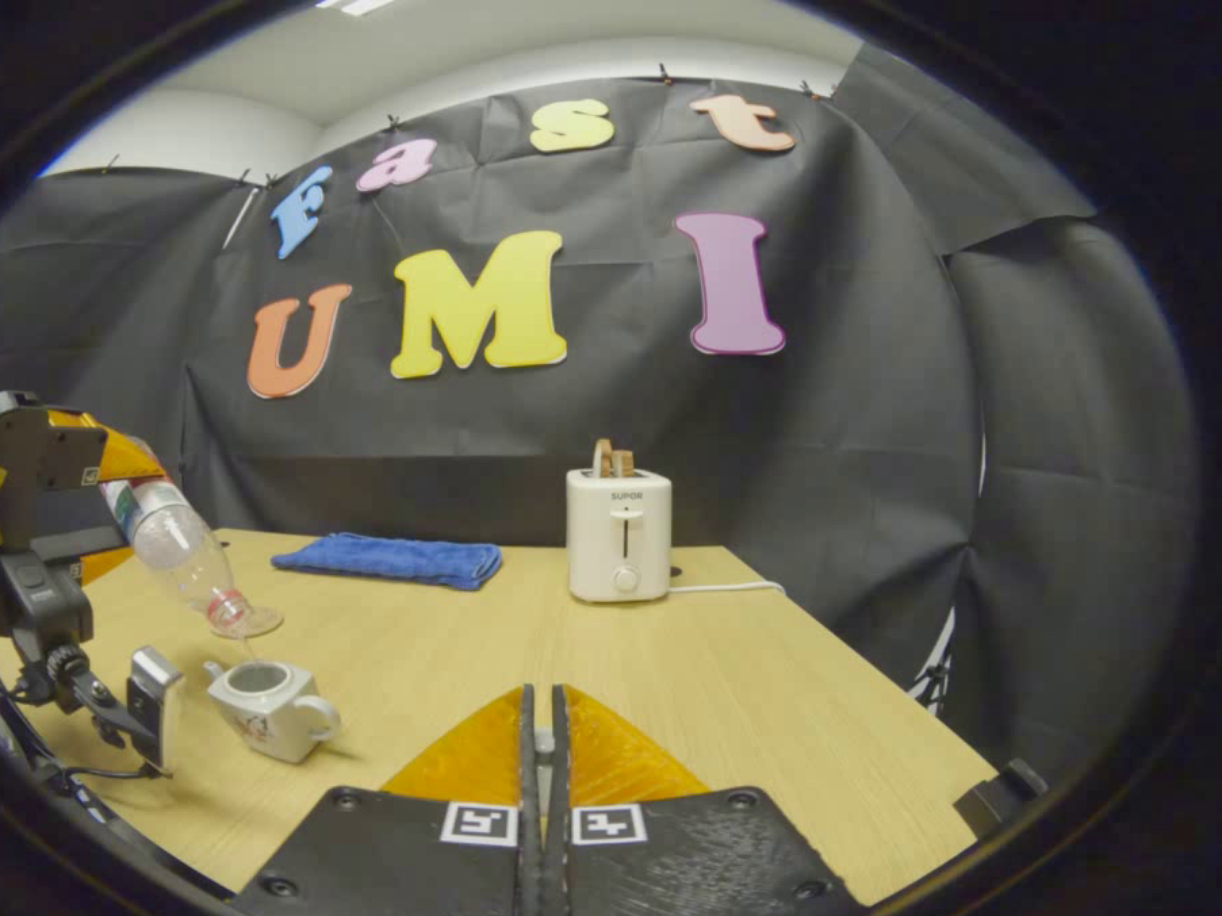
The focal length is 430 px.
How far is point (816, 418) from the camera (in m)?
0.605
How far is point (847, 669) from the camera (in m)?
0.282
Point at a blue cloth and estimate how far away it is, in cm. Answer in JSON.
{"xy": [440, 563], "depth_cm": 61.3}
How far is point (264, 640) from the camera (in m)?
0.359
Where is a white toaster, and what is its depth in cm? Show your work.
Position in the image: (620, 505)
Edge pixels: (567, 535), (670, 535)
Size in pixels = 670 - 567 = 103 px
Physical size ~ 12.3 cm
Distance from the camera = focal length * physical size / size in pixels = 430 * 12.3 / 103 = 51.3 cm
